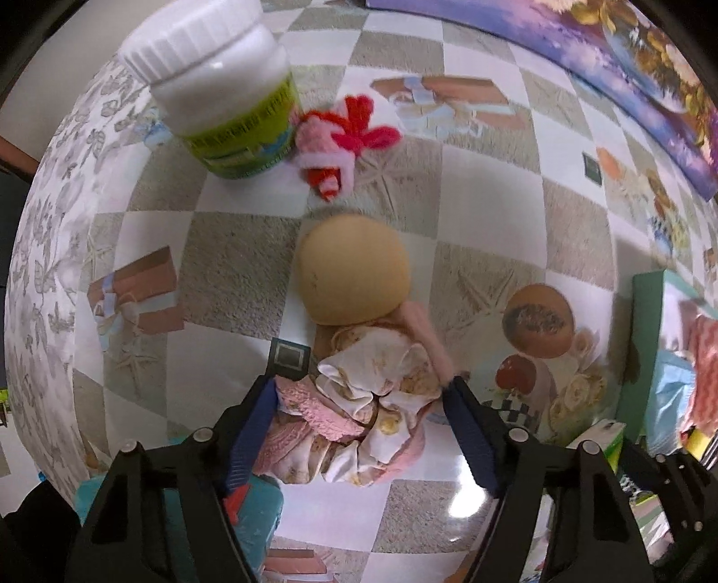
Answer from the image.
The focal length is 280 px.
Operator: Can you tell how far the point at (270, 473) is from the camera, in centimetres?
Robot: Depth: 10.3 centimetres.
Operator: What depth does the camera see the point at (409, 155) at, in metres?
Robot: It's about 0.128 metres away.
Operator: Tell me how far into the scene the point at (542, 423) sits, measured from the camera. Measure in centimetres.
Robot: Its depth is about 11.9 centimetres.
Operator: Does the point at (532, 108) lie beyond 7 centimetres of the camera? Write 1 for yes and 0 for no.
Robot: 1
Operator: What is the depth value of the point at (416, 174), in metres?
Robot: 0.127 metres.
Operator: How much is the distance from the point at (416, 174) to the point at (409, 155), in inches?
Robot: Close to 0.5 inches.
